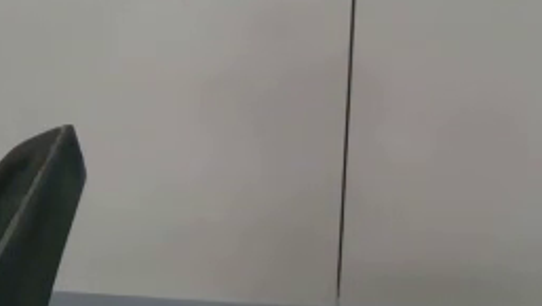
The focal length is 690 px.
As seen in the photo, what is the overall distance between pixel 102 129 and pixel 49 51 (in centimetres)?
8.7

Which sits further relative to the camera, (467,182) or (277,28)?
(467,182)

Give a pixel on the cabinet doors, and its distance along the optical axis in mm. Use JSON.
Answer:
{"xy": [353, 39], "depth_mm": 558}

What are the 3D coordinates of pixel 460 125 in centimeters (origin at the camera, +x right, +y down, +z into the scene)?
(16.7, -2.3, 59.6)

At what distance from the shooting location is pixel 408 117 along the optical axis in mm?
597

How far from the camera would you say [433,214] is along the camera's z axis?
66.2cm

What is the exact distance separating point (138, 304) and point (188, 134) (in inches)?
13.35

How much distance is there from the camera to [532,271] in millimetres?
697

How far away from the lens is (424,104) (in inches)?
23.13

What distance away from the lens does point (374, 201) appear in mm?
659

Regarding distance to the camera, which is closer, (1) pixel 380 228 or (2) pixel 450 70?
(2) pixel 450 70

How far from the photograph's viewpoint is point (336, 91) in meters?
0.587

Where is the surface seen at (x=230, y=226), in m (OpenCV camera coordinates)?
(-0.042, 0.077, 0.699)

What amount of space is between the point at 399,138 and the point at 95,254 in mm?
355

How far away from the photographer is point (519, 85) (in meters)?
0.566

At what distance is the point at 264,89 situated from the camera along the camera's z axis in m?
0.594

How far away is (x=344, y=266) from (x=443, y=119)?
209mm

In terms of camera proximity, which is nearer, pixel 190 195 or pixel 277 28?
pixel 277 28
